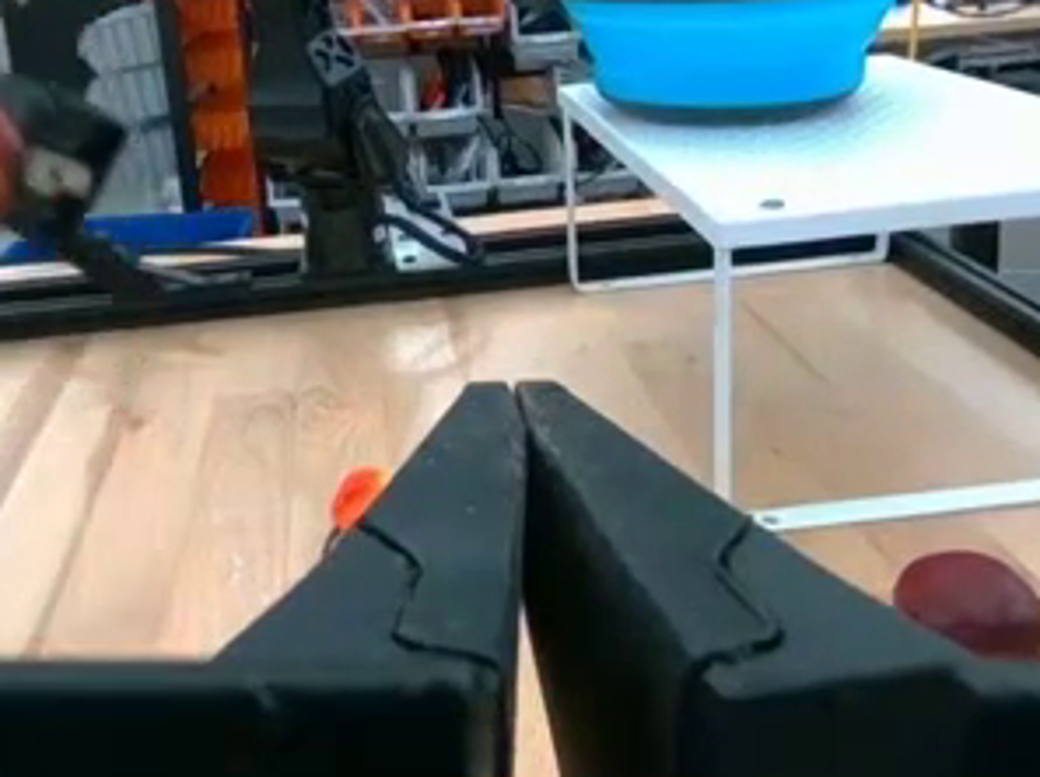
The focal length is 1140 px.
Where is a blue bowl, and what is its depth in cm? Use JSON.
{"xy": [730, 22], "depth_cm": 53.1}
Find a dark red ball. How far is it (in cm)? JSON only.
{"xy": [964, 593], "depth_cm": 35.3}
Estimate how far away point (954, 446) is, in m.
0.517
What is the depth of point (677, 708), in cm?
6.0
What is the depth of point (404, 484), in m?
0.081
